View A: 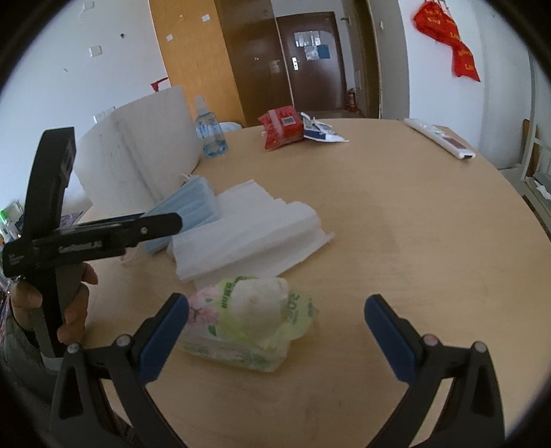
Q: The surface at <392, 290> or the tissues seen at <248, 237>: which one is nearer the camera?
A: The surface at <392, 290>
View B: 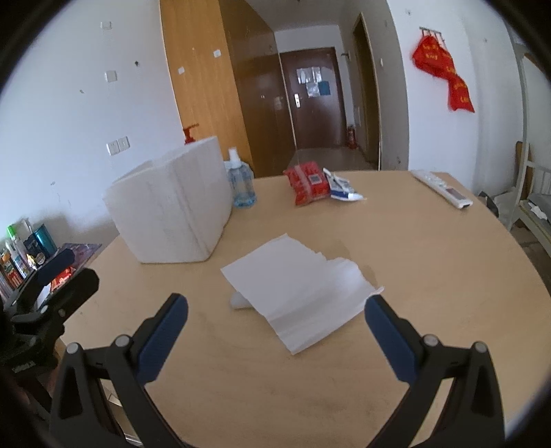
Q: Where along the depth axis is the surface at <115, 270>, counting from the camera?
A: 339 mm
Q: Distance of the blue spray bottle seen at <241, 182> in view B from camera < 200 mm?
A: Nope
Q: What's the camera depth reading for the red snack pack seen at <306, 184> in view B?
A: 396 mm
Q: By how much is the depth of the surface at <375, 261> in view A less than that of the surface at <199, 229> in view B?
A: 146 mm
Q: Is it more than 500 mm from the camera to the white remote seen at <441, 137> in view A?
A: Nope
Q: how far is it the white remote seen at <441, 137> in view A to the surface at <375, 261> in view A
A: 308 mm
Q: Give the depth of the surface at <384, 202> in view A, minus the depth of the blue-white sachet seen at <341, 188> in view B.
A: -201 mm
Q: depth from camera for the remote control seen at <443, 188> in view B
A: 336 mm
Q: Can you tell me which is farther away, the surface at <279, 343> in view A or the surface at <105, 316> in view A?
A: The surface at <105, 316> in view A
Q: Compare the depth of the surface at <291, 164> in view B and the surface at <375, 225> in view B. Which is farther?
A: The surface at <291, 164> in view B
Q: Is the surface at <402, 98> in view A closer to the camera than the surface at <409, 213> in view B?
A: Nope
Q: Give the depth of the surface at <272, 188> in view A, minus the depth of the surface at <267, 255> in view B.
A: -49 mm
